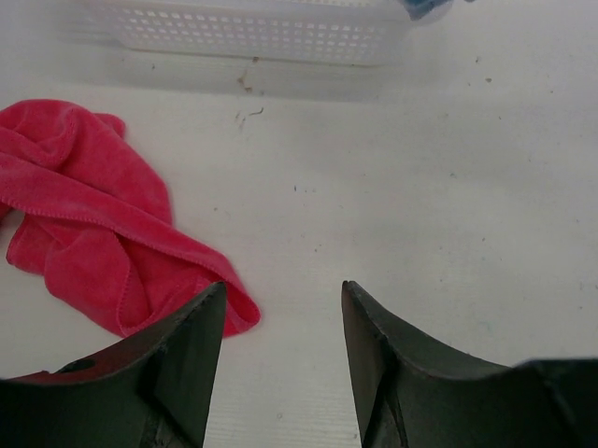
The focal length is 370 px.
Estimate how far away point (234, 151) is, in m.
0.357
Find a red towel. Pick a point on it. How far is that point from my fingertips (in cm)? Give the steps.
Where the fingertips would meet: at (284, 287), depth ≈ 14.8 cm
Red towel: at (96, 232), depth ≈ 29.2 cm
Forward = object depth - fingertip depth = 29.2 - 14.8 = 14.4 cm
Right of the fingertips ≈ -16.0 cm
Down from the fingertips ≈ -2.0 cm
Distance = sqrt(forward^2 + right^2 + down^2) = sqrt(14.4^2 + (-16.0)^2 + (-2.0)^2) = 21.6 cm
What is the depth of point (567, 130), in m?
0.385
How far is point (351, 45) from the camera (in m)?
0.353
